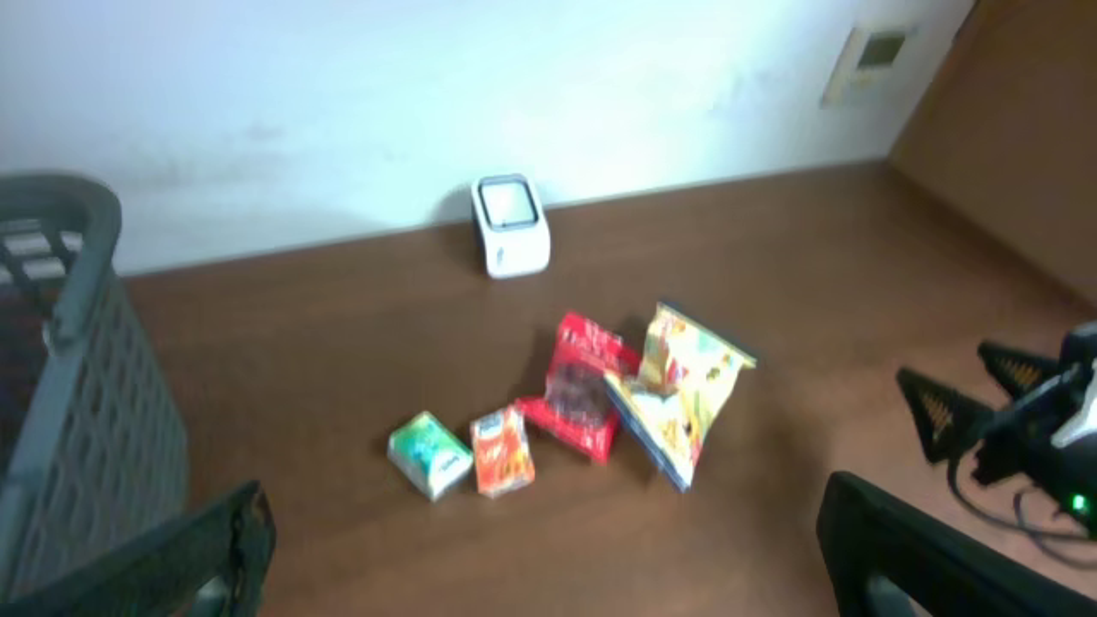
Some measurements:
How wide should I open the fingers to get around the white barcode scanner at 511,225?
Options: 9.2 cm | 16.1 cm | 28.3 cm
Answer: 9.2 cm
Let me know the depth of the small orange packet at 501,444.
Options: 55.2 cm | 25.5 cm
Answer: 55.2 cm
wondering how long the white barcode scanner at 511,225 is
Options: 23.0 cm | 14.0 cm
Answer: 14.0 cm
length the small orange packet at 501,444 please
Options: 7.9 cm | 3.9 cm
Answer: 7.9 cm
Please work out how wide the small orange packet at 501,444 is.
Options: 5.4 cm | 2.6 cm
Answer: 5.4 cm
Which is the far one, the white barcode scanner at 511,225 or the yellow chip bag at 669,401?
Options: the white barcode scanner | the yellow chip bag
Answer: the white barcode scanner
